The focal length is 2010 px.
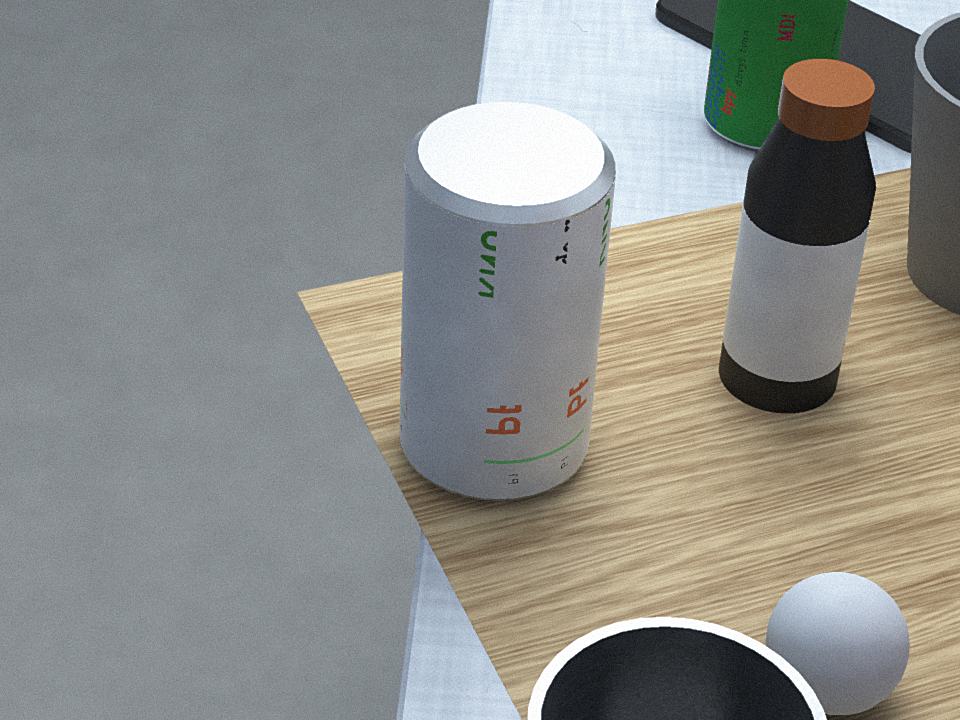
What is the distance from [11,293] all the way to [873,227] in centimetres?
120.6

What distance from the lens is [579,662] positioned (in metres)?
0.508

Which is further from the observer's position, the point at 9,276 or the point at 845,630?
the point at 9,276

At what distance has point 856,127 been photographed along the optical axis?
656 mm

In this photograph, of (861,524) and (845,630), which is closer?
(845,630)

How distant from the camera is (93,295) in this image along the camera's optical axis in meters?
1.866

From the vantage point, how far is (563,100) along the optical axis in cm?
87.9

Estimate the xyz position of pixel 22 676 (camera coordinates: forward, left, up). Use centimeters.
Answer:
(150.4, 34.3, -23.7)

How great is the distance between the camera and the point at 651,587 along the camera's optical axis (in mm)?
651

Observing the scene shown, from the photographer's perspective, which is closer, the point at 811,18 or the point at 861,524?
the point at 861,524

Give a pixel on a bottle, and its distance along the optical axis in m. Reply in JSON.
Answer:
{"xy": [801, 242], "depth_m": 0.674}

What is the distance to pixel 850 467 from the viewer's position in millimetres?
700

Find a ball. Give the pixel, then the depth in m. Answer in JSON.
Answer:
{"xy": [841, 640], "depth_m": 0.586}

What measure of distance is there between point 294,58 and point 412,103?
15.6 centimetres

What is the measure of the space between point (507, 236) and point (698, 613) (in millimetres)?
139

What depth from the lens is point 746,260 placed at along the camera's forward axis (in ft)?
2.276

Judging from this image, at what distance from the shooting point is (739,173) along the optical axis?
841 mm

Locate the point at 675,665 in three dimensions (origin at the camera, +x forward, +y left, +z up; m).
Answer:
(0.522, -0.051, -0.079)

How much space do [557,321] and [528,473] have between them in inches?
2.48
